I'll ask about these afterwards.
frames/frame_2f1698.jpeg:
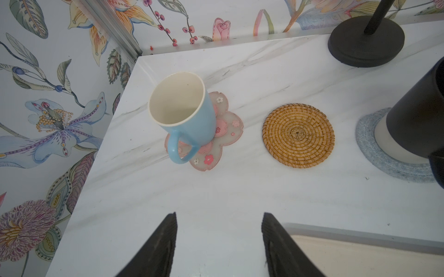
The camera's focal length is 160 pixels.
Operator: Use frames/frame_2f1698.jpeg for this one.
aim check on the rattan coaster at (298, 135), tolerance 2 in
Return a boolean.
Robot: false
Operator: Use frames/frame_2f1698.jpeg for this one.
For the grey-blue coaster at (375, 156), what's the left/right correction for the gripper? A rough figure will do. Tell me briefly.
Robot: Roughly 9 in to the right.
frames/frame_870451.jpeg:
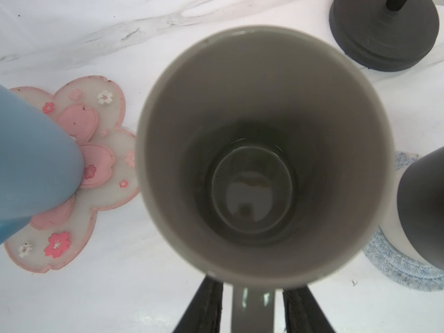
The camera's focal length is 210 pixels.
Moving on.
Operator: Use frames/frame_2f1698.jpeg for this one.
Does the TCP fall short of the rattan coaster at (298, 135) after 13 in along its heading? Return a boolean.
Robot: false
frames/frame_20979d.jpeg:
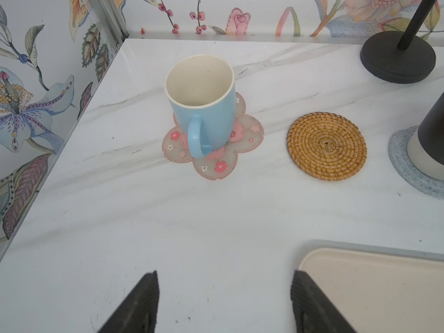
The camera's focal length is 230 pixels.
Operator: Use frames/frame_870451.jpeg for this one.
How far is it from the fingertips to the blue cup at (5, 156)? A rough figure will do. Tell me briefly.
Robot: My estimate: 5 in.
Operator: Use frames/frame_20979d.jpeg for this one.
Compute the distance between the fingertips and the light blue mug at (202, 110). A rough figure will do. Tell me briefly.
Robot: Estimated at 7 in.
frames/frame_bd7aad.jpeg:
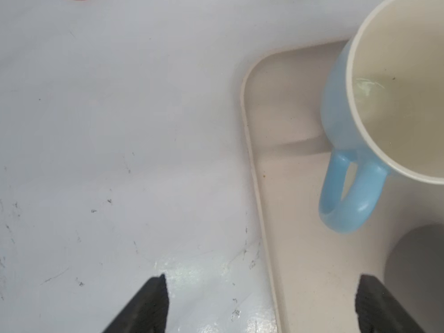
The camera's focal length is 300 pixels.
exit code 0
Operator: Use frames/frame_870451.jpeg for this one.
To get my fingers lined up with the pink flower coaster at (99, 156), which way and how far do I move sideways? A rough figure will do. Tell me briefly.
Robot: 5 in to the left, approximately.
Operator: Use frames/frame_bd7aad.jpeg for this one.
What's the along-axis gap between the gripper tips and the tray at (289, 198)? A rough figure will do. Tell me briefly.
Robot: The tray at (289, 198) is 5 in ahead.
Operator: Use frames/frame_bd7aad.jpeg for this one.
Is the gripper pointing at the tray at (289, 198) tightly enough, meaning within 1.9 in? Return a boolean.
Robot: false
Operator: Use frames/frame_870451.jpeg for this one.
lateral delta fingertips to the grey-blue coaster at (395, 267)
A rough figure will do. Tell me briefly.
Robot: Should be 4 in to the right.
